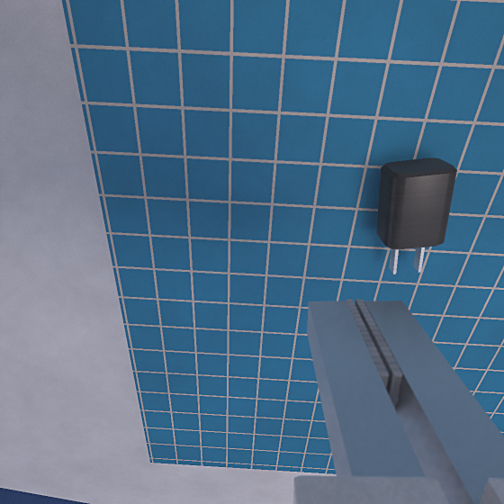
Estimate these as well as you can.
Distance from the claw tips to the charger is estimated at 0.06 m.
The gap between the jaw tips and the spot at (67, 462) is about 0.32 m.
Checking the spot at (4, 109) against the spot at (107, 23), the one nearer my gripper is the spot at (107, 23).
